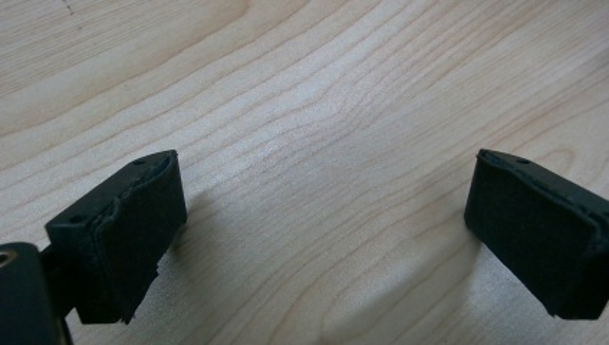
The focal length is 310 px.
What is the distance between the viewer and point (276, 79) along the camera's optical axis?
11.8cm

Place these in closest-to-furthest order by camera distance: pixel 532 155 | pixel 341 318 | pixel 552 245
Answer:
1. pixel 552 245
2. pixel 341 318
3. pixel 532 155

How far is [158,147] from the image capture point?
10.6 centimetres

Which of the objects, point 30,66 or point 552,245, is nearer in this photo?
point 552,245

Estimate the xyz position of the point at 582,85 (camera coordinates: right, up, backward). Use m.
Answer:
(0.107, 0.034, -0.119)

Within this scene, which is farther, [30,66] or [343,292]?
[30,66]

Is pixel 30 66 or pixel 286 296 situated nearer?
pixel 286 296

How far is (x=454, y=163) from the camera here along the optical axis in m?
0.105

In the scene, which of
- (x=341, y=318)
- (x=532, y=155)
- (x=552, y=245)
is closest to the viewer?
(x=552, y=245)

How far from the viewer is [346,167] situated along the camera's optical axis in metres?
0.104

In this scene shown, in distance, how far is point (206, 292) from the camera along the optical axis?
0.088 m

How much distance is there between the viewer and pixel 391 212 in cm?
9.8

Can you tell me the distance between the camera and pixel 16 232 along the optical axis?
0.093m

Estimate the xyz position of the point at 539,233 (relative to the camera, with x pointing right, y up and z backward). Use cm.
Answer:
(5.0, -1.3, -6.6)

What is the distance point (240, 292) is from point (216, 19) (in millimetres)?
108

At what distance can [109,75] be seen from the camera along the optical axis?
0.117 m

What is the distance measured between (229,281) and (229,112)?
57mm

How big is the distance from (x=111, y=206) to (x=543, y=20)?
17.3cm

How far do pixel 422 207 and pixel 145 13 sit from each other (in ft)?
0.438

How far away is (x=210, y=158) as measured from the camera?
0.104 m

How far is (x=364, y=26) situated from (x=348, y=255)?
0.093 meters

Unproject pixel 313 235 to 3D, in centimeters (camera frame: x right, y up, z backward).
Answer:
(0.3, -1.9, -9.5)

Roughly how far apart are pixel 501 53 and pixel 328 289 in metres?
0.115
